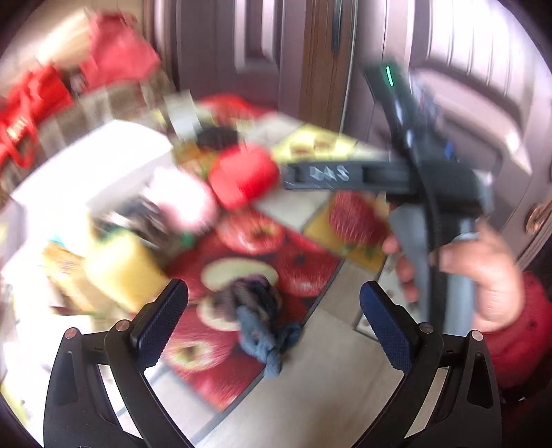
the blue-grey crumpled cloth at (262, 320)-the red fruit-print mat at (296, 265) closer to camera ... the blue-grey crumpled cloth
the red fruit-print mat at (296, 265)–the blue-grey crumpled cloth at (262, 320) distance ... 7 cm
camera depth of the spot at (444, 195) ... 8 cm
